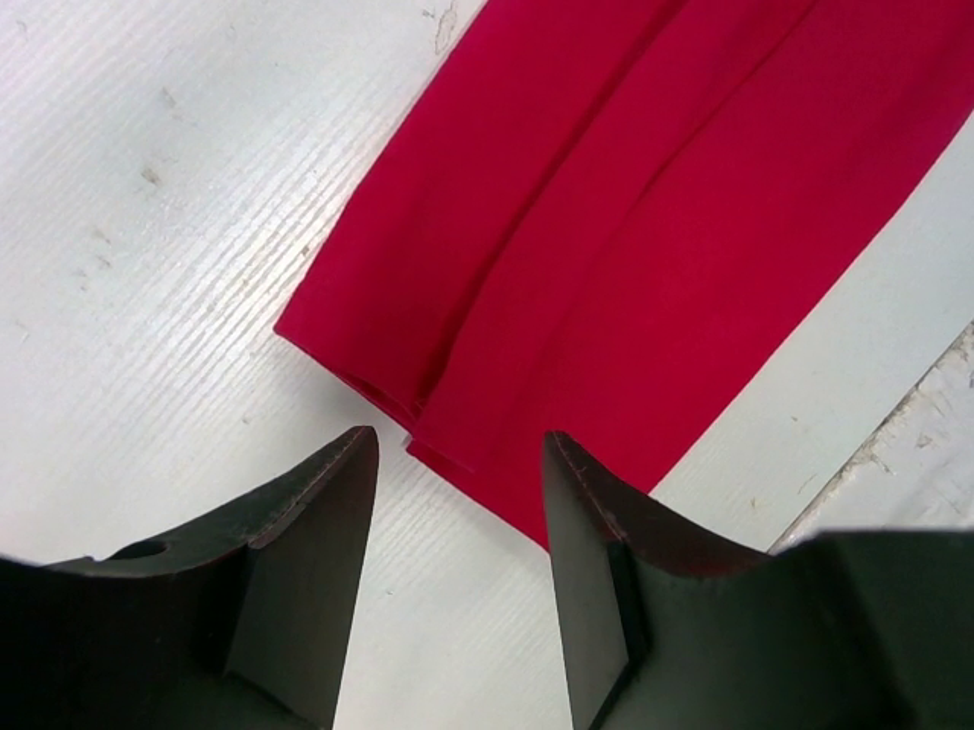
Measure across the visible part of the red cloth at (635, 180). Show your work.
Real size ≈ 19.6 cm
Edges: (464, 38), (801, 318)
Apparent size = √((801 - 464)² + (318 - 38)²) = 438 px
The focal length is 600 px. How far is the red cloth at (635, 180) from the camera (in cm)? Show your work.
Depth = focal length × real size / apparent size = 600 × 19.6 / 438 = 26.8 cm
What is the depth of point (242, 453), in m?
0.25
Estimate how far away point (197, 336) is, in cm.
23.9
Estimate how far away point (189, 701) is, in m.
0.06
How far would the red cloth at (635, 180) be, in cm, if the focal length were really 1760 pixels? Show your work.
Depth = focal length × real size / apparent size = 1760 × 19.6 / 438 = 78.8 cm
